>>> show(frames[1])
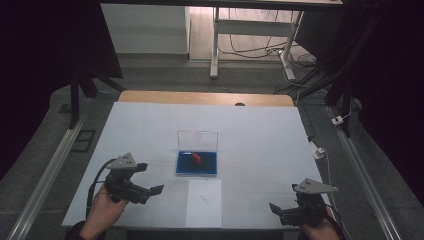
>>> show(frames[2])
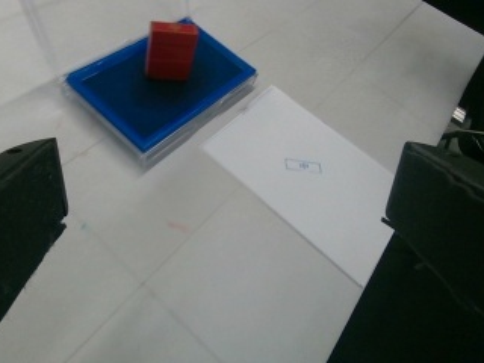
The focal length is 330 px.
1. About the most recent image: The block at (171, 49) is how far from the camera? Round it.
23 cm.
